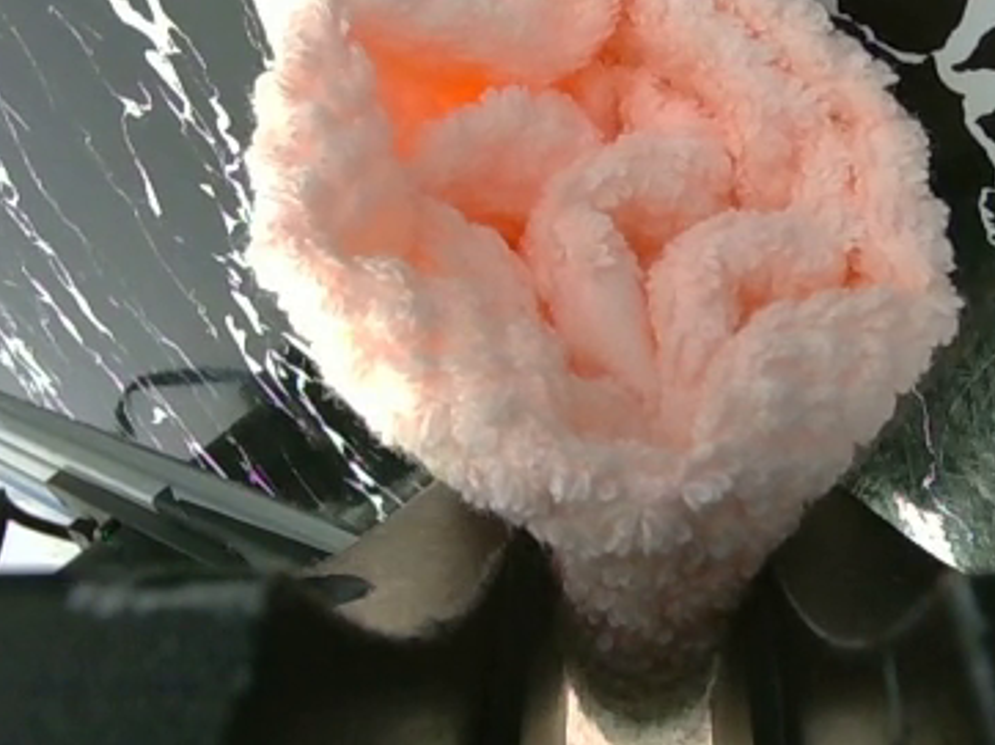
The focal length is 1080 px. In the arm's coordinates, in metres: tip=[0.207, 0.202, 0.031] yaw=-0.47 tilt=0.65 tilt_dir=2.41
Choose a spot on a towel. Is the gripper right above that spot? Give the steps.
Towel: pixel (600, 221)
Going straight down, the gripper lands at: (728, 292)
Gap right in the image ~ 0.007 m (measured parallel to the ground, though from here the point appears left of the landing spot)
Gap up in the image ~ 0.043 m
Image right, in the arm's axes = (cos(yaw), sin(yaw)) = (cos(-0.47), sin(-0.47)) = (0.892, -0.453)
Image up, in the arm's axes = (-sin(yaw), cos(yaw)) = (0.453, 0.892)
Move = gap right * image right + gap up * image up = 0.007 * (0.892, -0.453) + 0.043 * (0.453, 0.892) = (0.026, 0.035) m
Goal = tip + move = (0.207, 0.202) + (0.026, 0.035) = (0.233, 0.237) m
Length of the move = sqrt(0.026**2 + 0.035**2) = 0.044 m
Lined up (within 0.02 m)? 0.044 >= 0.02, so no
